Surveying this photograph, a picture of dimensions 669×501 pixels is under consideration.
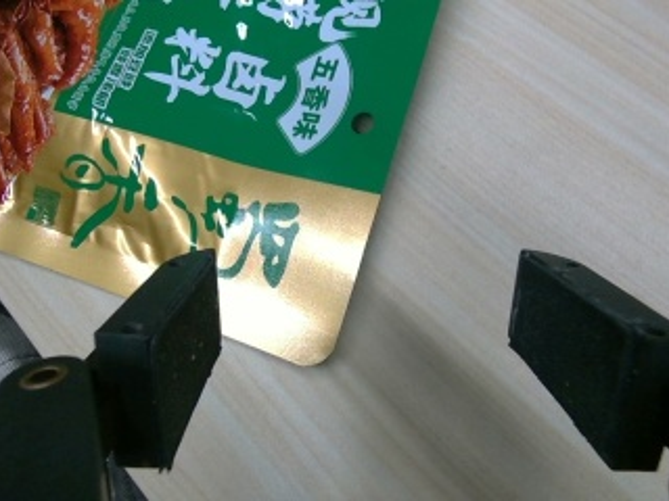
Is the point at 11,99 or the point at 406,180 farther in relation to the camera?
the point at 11,99

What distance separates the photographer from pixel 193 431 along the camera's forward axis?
14.9 cm

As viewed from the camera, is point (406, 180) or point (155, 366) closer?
point (155, 366)

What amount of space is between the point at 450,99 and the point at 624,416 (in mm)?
117

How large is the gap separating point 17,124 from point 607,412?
21.2 cm

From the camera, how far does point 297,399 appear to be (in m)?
0.146

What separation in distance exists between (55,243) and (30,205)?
0.020 m

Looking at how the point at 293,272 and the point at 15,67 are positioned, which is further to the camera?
the point at 15,67

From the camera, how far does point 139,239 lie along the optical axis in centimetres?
16.3

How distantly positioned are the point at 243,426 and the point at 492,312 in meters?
0.088

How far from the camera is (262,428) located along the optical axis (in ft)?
0.479

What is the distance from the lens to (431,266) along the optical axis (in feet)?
0.483

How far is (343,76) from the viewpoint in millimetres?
155

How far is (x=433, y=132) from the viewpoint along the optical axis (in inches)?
6.14

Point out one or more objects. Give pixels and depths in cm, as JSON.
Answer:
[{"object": "sachet", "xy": [228, 188], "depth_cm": 15.9}]

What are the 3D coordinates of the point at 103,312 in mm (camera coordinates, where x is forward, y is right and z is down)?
(163, -85, 23)

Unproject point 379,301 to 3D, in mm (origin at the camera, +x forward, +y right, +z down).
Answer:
(148, 14, 17)

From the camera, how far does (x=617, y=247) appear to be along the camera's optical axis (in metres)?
0.139
